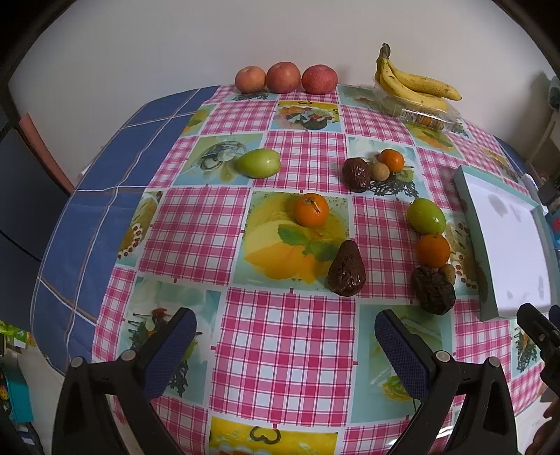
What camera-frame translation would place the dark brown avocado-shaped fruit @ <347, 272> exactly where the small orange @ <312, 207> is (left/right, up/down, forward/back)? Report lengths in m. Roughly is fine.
left by 0.03, up by 0.06, forward by 0.03
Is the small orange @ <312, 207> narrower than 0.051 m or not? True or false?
True.
